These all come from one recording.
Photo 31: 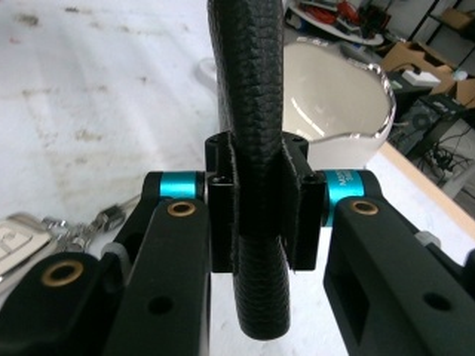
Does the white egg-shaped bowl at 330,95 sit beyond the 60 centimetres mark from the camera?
no

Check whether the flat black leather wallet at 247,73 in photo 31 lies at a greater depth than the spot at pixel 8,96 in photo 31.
no

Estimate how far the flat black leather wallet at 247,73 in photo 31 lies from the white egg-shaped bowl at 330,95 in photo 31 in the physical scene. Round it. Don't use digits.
twenty-four centimetres

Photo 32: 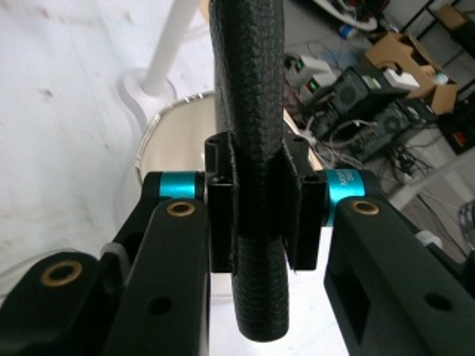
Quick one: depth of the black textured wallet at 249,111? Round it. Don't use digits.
ten centimetres

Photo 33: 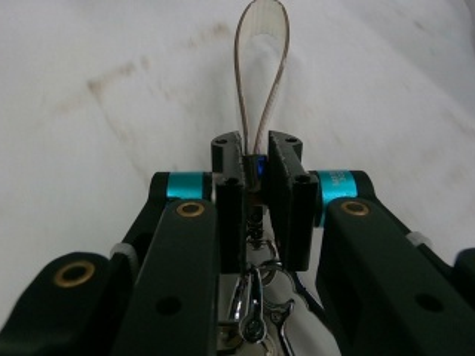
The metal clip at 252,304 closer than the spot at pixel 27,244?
yes

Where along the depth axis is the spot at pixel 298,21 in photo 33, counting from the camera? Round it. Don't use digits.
seventeen centimetres

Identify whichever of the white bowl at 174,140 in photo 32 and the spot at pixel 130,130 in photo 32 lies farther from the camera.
the spot at pixel 130,130 in photo 32

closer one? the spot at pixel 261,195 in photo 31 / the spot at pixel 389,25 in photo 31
the spot at pixel 261,195 in photo 31

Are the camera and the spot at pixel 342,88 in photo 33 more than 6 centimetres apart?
yes

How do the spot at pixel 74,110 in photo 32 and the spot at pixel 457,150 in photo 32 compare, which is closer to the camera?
the spot at pixel 74,110 in photo 32

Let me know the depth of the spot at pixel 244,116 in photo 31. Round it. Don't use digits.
ten centimetres

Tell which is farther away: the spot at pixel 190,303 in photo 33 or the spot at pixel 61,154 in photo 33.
the spot at pixel 61,154 in photo 33

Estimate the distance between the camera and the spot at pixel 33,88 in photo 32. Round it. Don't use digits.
twenty-nine centimetres

